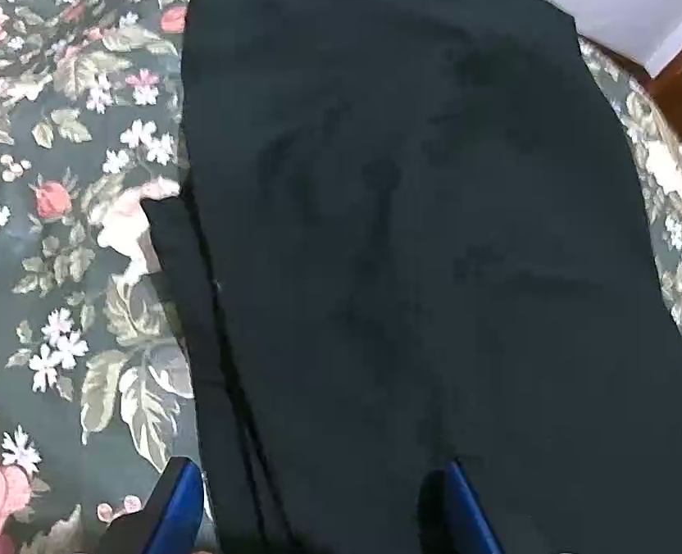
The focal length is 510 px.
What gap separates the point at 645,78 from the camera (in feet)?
6.66

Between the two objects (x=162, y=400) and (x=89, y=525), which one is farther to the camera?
(x=162, y=400)

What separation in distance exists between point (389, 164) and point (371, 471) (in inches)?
4.40

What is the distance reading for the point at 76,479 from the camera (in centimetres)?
11.8

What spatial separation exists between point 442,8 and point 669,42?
7.916 ft

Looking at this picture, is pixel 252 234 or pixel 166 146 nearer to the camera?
pixel 252 234

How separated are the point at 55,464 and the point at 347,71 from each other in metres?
0.19

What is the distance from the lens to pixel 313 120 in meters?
0.19

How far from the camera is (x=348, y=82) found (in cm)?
21.1

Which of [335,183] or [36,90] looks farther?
[36,90]

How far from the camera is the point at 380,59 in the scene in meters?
0.23

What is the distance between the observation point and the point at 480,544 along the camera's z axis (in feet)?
0.26

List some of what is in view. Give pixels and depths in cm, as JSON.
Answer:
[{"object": "black garment", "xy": [404, 239], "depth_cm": 16.2}]

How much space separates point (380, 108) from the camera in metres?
0.20

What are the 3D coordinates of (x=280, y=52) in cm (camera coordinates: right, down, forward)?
(-2.7, -10.7, 22.0)

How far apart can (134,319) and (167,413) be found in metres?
0.04

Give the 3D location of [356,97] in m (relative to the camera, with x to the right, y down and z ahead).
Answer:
(0.007, -0.076, 0.205)

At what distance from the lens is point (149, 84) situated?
0.22 metres
